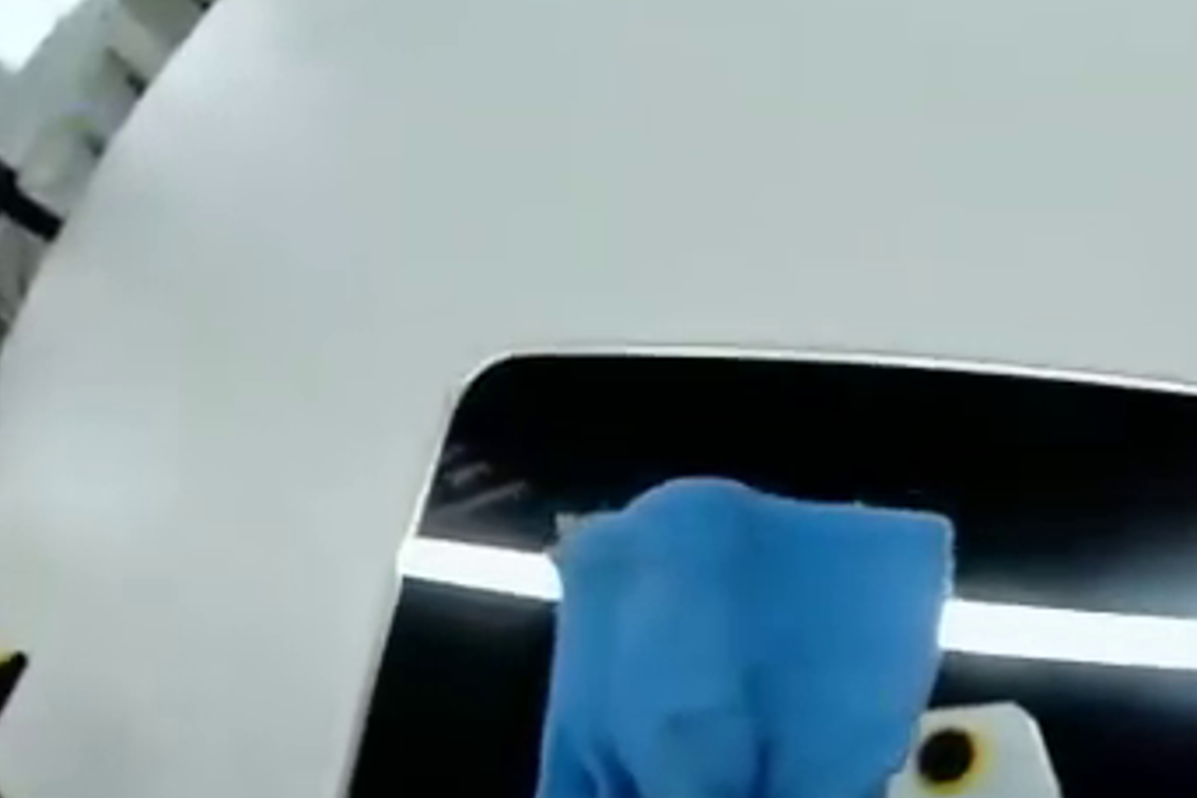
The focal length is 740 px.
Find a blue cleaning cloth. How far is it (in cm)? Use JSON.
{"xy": [747, 635], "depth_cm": 11.1}
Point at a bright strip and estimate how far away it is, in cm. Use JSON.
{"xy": [981, 631], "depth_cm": 12.8}
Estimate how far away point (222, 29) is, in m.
0.512
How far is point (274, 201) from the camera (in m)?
0.294
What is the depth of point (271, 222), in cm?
28.8
